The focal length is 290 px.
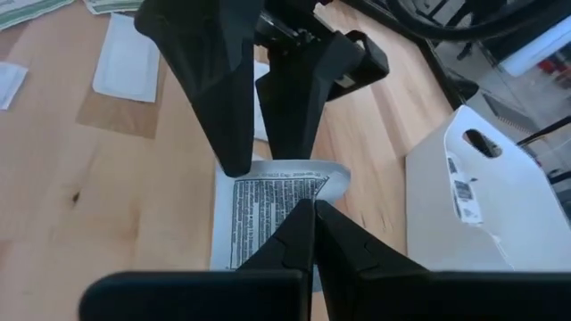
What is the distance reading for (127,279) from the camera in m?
0.04

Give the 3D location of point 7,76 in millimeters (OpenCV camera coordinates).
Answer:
(-169, -51, 173)

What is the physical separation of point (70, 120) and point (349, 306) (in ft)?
0.64

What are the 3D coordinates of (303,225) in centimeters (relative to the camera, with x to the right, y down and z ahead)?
(0.4, 1.8, 8.3)

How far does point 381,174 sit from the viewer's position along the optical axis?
0.31 meters

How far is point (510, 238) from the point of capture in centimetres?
32.1

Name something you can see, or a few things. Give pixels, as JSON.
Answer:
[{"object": "packet", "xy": [278, 212]}]

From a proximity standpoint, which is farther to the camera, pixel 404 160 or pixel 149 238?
pixel 404 160

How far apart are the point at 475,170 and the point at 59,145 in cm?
40.6

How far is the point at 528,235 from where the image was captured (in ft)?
1.01

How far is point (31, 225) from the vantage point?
0.465 feet

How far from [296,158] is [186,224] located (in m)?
0.10

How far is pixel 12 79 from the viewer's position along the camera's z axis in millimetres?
173

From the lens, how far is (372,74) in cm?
18.1

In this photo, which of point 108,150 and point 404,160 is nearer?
point 108,150

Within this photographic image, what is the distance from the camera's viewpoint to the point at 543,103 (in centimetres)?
302.8

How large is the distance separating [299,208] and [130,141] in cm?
14.4

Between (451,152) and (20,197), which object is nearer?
(20,197)
